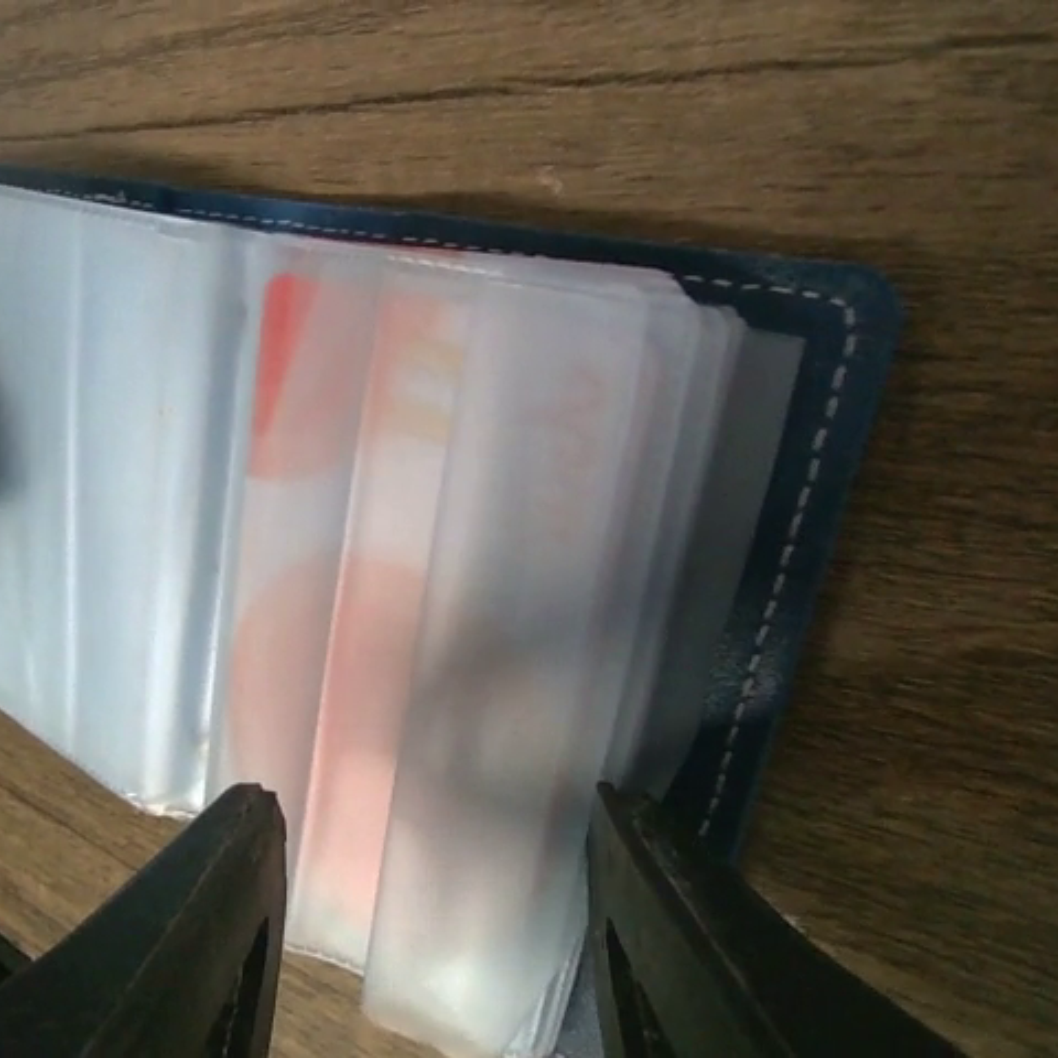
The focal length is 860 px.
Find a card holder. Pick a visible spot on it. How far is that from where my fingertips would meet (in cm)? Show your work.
Where the fingertips would meet: at (437, 839), depth ≈ 9.5 cm
Card holder: at (783, 386), depth ≈ 8.4 cm
Ahead = object depth − fingertip depth = 8.4 − 9.5 = -1.1 cm
Right of the fingertips ≈ 3.4 cm
Down from the fingertips ≈ -4.8 cm
Total distance = √(ahead² + right² + down²) = √((-1.1)² + 3.4² + (-4.8)²) = 6.0 cm
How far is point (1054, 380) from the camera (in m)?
0.076
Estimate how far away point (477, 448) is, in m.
0.094
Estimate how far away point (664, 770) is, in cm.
9.4
